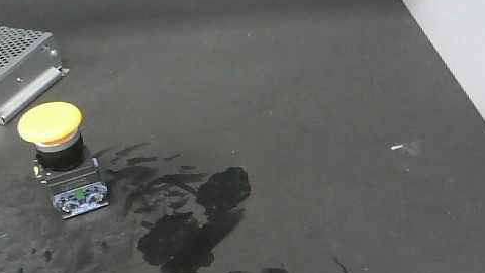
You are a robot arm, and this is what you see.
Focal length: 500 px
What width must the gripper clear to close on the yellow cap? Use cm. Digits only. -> 3.8
